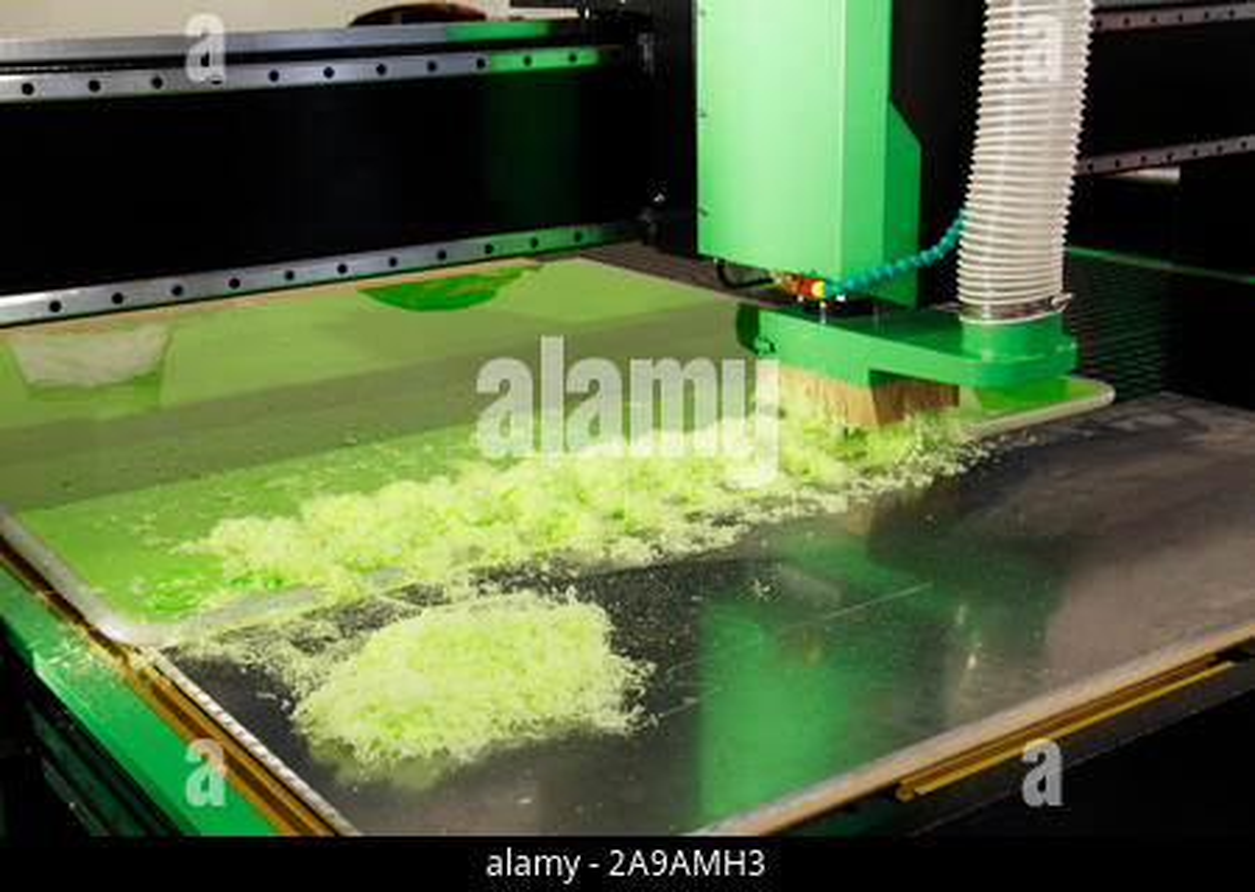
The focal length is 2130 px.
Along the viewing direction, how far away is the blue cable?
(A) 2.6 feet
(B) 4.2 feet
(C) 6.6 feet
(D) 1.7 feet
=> (C) 6.6 feet
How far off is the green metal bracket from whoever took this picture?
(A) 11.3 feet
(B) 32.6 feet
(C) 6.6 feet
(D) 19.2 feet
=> (C) 6.6 feet
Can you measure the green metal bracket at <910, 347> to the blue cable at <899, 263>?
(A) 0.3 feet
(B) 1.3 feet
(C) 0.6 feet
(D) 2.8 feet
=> (A) 0.3 feet
